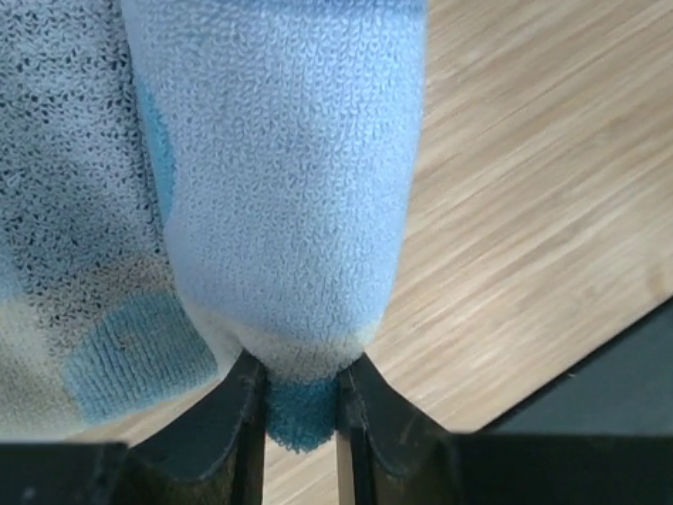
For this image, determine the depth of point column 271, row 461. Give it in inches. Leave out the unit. 7.4
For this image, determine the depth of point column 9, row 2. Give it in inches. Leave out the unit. 4.3
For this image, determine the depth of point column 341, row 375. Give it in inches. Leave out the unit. 4.8
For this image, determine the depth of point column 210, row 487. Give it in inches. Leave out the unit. 2.5
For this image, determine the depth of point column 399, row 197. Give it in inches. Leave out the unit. 4.5
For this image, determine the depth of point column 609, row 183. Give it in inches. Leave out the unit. 7.6
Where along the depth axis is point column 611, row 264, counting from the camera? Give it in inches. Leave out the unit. 8.3
